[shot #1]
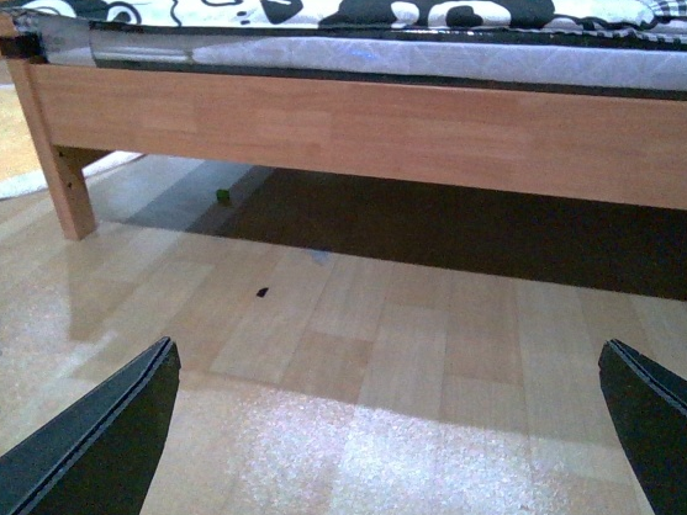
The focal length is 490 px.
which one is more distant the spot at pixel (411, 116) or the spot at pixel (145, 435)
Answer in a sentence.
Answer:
The spot at pixel (411, 116) is further away.
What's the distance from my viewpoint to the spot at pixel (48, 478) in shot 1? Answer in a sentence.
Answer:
It's 0.066 m away.
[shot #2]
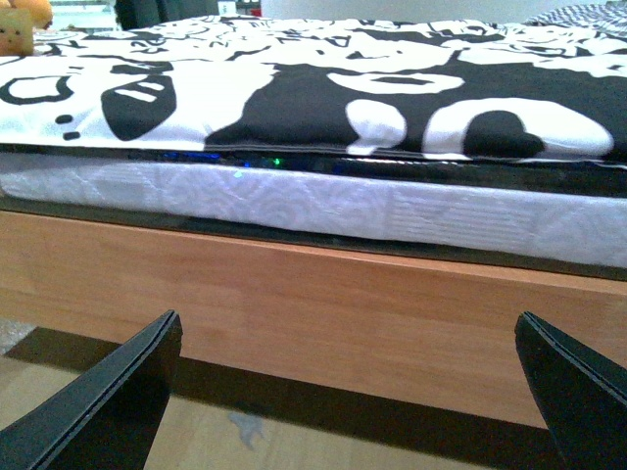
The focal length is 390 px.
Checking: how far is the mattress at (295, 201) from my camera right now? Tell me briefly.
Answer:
About 0.305 m.
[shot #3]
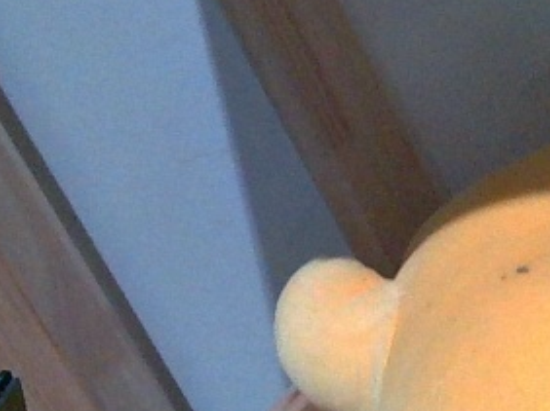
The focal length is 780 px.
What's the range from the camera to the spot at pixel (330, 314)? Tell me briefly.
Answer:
Depth: 0.191 m.
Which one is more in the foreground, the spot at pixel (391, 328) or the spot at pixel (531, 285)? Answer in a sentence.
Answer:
That's the spot at pixel (531, 285).
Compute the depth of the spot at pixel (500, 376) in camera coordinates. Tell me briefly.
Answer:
0.116 m from the camera.
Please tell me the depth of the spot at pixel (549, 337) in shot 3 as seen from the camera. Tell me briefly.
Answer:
Approximately 0.116 m.
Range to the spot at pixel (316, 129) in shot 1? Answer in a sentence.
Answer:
It's 0.892 m away.
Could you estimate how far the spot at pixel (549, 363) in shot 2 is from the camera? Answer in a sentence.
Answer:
The spot at pixel (549, 363) in shot 2 sits about 0.085 m away.
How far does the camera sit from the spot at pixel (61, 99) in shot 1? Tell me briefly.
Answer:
Depth: 0.990 m.
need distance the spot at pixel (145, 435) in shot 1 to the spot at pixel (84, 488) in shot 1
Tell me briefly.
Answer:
Straight line: 0.016 m.
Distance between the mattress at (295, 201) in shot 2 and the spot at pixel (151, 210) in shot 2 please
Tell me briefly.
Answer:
Roughly 0.138 m in a straight line.
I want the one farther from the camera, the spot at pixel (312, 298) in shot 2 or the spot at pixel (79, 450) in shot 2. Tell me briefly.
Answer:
The spot at pixel (312, 298) in shot 2.
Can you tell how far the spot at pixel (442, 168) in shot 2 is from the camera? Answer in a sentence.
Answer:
That's 0.264 m.
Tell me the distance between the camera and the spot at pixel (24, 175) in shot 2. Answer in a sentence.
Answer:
I'd say 0.362 m.
